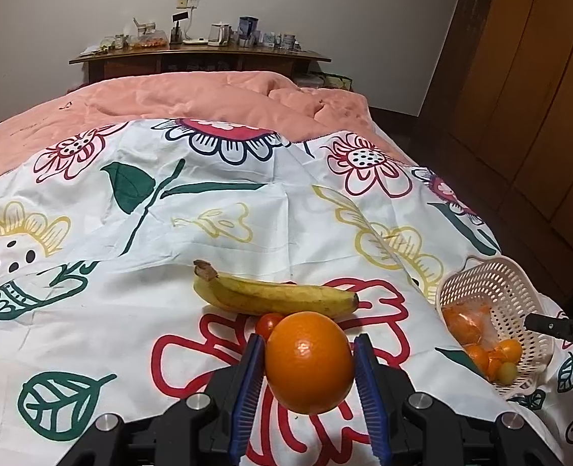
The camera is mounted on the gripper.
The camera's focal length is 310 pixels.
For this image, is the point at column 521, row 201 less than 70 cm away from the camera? nope
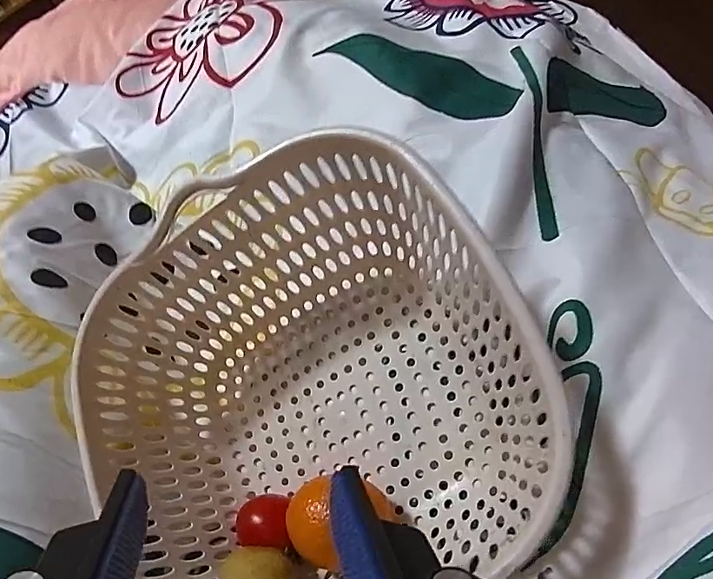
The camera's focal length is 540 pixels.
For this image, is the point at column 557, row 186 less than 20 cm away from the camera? nope
